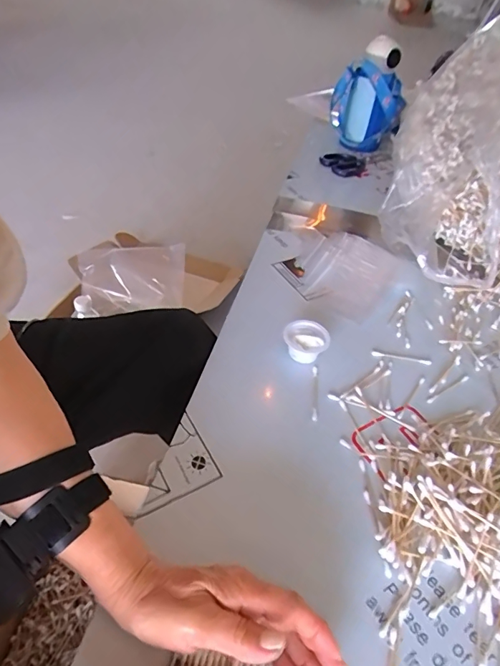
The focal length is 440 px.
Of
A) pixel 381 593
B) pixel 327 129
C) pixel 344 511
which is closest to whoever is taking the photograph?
pixel 381 593

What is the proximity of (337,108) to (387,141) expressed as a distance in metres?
0.154

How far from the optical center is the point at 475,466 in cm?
41.5

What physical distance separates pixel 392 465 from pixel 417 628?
0.137m

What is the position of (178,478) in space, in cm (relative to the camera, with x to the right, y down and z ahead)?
(-6.7, 13.6, 40.9)

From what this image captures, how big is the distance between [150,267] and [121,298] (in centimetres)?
11.3

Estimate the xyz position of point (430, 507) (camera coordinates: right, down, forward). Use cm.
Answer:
(16.0, 15.5, 38.8)

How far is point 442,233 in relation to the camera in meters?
0.699

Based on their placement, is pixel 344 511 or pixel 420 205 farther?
pixel 420 205

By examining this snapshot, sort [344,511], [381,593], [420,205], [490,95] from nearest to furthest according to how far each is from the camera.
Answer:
[381,593], [344,511], [490,95], [420,205]

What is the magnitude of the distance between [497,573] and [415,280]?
15.56 inches

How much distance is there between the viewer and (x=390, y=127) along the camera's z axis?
1.009 metres

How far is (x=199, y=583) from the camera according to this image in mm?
277

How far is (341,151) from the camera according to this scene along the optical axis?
0.996m

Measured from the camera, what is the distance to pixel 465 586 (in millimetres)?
358

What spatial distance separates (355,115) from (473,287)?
0.540 meters

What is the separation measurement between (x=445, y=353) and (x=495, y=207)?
19.6 cm

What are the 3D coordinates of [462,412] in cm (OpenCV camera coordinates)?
(23.5, 8.8, 48.3)

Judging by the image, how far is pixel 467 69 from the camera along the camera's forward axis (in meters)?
0.661

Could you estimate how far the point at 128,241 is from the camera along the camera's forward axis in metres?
1.378

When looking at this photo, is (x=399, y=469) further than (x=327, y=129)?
No

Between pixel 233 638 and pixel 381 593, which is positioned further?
pixel 381 593

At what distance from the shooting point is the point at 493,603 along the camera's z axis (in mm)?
353
